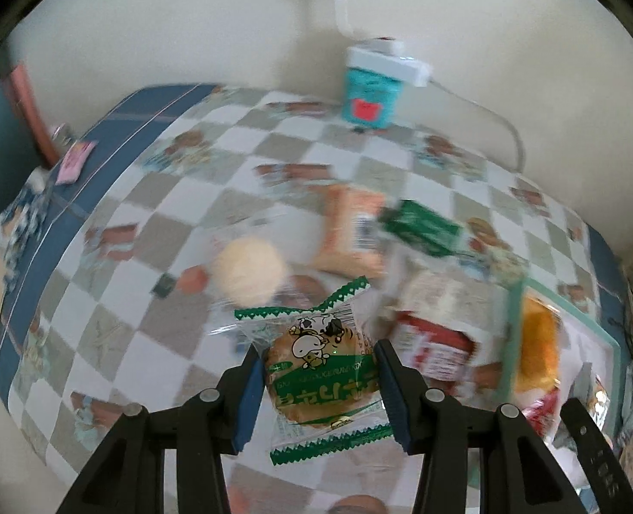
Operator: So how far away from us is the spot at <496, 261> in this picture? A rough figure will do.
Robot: 11 inches.
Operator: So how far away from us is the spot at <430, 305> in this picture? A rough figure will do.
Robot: 9 inches.
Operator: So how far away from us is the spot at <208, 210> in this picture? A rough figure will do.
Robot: 11 inches.
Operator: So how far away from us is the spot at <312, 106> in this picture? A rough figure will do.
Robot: 16 inches.
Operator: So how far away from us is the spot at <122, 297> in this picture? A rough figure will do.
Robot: 8 inches.
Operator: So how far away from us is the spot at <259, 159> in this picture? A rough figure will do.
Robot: 13 inches.
